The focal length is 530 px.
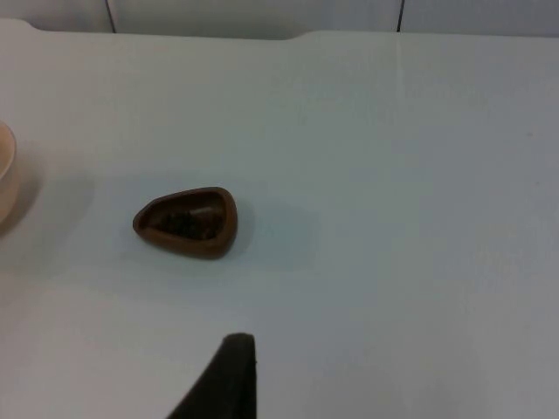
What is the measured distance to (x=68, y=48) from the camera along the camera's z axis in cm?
71.9

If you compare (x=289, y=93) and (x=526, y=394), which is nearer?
(x=526, y=394)

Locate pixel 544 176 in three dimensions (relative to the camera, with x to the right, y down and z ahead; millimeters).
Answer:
(264, -48, 534)

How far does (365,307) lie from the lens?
443 millimetres

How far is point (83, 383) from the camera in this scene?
0.41 metres

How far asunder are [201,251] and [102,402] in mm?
143

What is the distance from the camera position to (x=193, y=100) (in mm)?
636

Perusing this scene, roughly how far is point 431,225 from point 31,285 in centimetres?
36.3

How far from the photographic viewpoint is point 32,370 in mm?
418

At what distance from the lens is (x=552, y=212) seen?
0.50 m

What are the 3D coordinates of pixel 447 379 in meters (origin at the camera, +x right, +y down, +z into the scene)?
(0.126, 0.116, 0.400)

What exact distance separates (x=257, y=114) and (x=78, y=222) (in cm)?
23.2

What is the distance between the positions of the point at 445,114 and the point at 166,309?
0.38 meters

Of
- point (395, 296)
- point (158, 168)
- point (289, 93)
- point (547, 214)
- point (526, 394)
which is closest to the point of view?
point (526, 394)

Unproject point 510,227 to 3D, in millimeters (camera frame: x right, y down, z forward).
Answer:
(213, 3, 494)

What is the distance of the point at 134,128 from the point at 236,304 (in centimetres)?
26.7

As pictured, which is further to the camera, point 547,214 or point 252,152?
point 252,152

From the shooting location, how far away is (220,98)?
63.8cm

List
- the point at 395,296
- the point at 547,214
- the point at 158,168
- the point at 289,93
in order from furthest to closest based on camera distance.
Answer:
the point at 289,93 > the point at 158,168 > the point at 547,214 > the point at 395,296

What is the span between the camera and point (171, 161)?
568mm

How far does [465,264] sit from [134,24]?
554 millimetres

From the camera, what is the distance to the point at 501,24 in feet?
2.32
